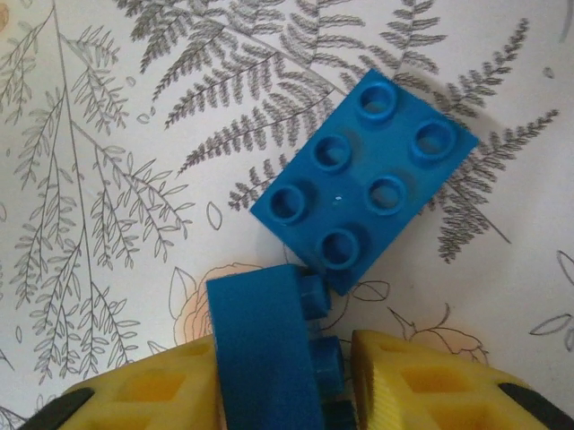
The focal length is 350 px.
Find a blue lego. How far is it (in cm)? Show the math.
Pixel: (386, 151)
Endpoints: (296, 253), (427, 104)
Size in the image = √((427 - 296)² + (253 - 104)²) = 198 px
Physical size ≈ 4.6 cm
Distance from the camera = focal length × physical size / size in the image = 350 × 4.6 / 198 = 8.1 cm
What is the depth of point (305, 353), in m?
0.069
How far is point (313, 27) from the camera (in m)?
0.114
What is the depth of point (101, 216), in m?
0.123
